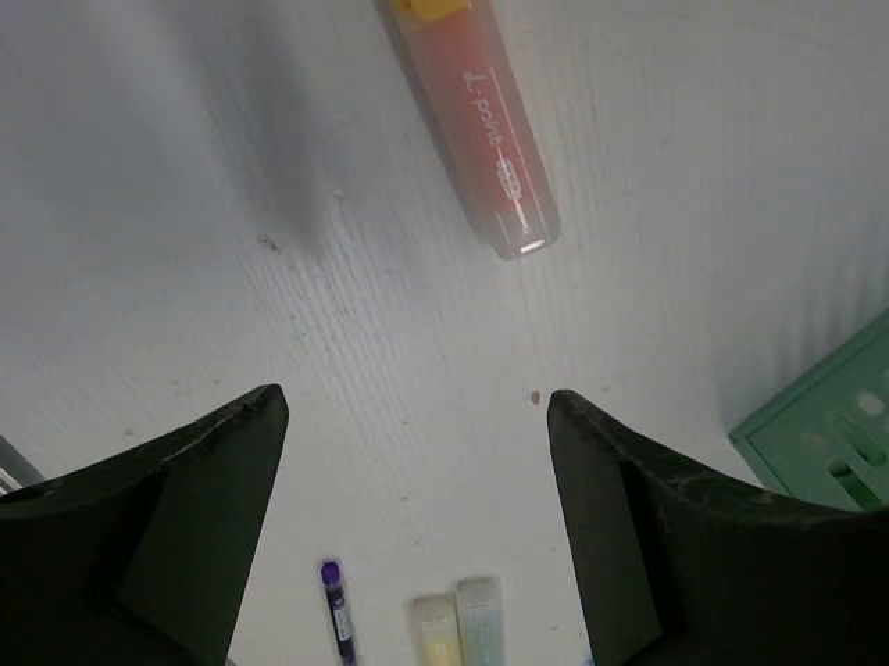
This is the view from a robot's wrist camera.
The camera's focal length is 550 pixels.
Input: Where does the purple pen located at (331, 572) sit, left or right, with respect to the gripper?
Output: left
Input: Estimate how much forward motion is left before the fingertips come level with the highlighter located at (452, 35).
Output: approximately 0.068 m
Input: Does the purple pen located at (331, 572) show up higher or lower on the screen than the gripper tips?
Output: lower
